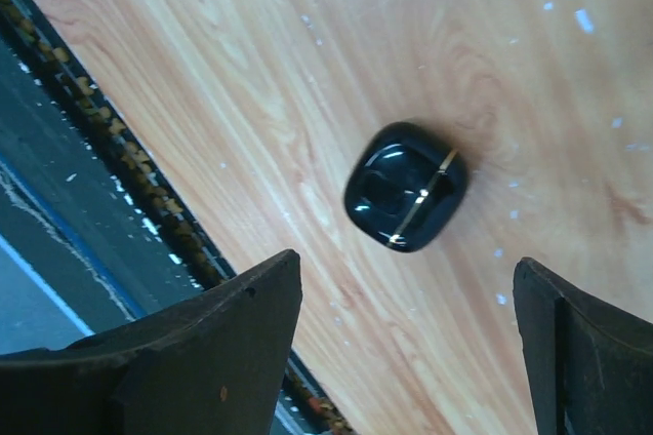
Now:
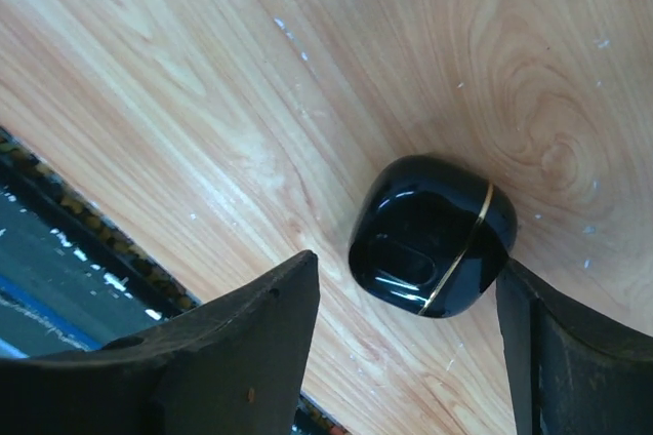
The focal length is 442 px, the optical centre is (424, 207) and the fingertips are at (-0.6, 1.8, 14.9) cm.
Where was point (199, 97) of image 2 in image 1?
[243, 70]
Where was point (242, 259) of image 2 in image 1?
[254, 204]
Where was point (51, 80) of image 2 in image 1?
[142, 53]
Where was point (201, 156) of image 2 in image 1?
[237, 115]
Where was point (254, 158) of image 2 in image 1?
[275, 118]
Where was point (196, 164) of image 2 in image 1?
[232, 121]
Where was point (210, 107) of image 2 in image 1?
[250, 77]
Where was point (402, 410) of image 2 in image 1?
[370, 364]
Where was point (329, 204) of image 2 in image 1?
[325, 157]
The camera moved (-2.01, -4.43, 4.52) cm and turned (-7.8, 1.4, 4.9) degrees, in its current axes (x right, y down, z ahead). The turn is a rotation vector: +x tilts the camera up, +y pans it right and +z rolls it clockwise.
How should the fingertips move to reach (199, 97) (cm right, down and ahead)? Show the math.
Same point in image 1: (243, 70)
Lens distortion: small
With the camera's turn undone = (243, 70) rotated by (7.8, -1.4, -4.9) degrees = (206, 17)
Parallax in y = 17 - 97 = -80 px
Pixels from centre = 17 - 207 = -190 px
Depth = (focal length × move down - pixels from centre × move ahead) / parallax = (442 × (-4.43) - (-190) × 4.52) / (-80) = (-1958.06 - (-858.8)) / (-80) = -1099.26 / (-80) = 13.7 cm
Right of the camera = (x - centre x) × depth / focal length = (199 - 424) × 13.7 / 442 = -7.0 cm
Down from the camera = (y - centre y) × depth / focal length = (97 - 207) × 13.7 / 442 = -3.4 cm
From the fingertips = (right, down, depth) - fingertips = (-7.0, -3.4, 13.7) - (-0.6, 1.8, 14.9) = (-6.4, -5.2, -1.2) cm
If I closed now, would that point be between the fingertips? no
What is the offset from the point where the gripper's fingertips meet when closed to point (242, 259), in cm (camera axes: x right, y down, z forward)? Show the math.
Same point in image 1: (254, 204)
Lens distortion: small
With the camera's turn undone = (254, 204) rotated by (7.8, -1.4, -4.9) degrees = (238, 158)
Parallax in y = 158 - 259 = -101 px
Pixels from centre = 158 - 207 = -49 px
Depth = (focal length × move down - pixels from centre × move ahead) / parallax = (442 × (-4.43) - (-49) × 4.52) / (-101) = (-1958.06 - (-221.48)) / (-101) = -1736.58 / (-101) = 17.2 cm
Right of the camera = (x - centre x) × depth / focal length = (242 - 424) × 17.2 / 442 = -7.1 cm
Down from the camera = (y - centre y) × depth / focal length = (259 - 207) × 17.2 / 442 = 2.0 cm
From the fingertips = (right, down, depth) - fingertips = (-7.1, 2.0, 17.2) - (-0.6, 1.8, 14.9) = (-6.5, 0.2, 2.3) cm
If I closed now, would that point be between the fingertips? no
